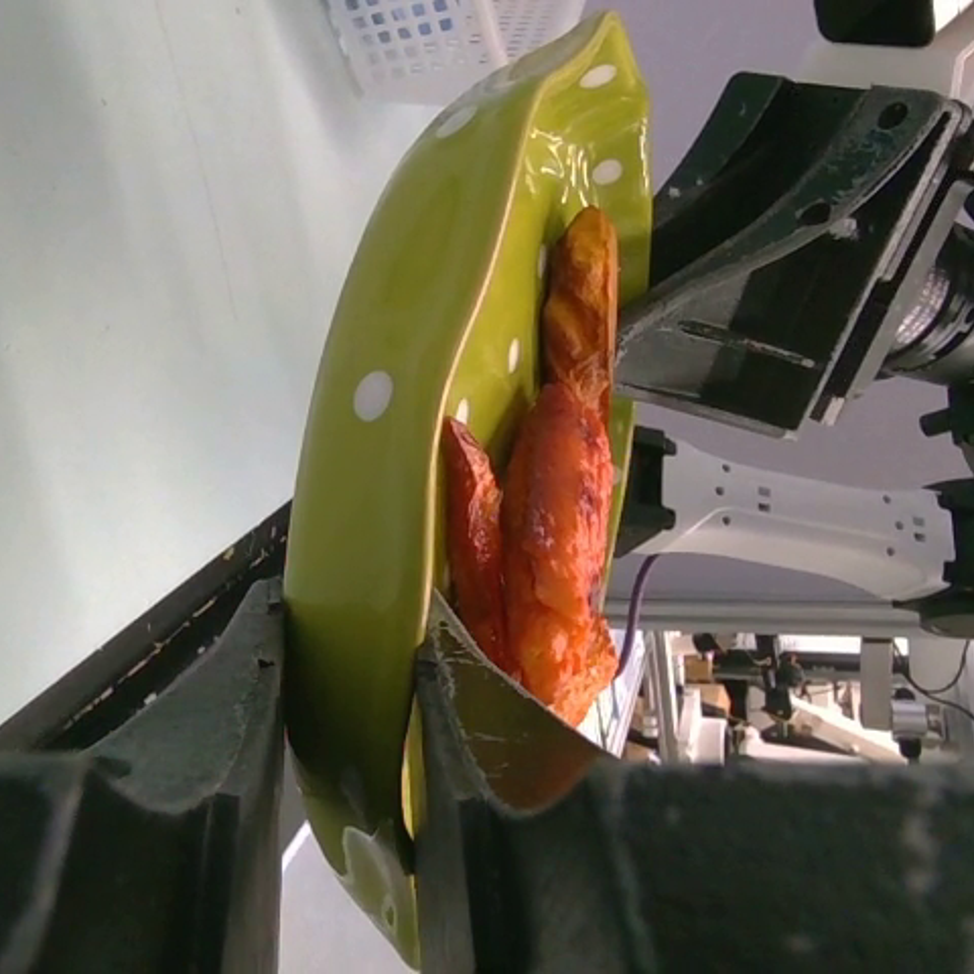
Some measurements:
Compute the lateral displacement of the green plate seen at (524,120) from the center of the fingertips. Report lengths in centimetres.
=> 2.5 cm right.
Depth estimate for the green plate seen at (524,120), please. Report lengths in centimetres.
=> 12.7 cm.
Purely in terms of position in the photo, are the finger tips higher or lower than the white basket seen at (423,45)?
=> Lower.
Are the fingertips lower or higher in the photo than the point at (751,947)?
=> Higher.
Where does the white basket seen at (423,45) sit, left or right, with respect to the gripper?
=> Right.
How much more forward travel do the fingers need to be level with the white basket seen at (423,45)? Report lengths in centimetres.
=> 41.0 cm.
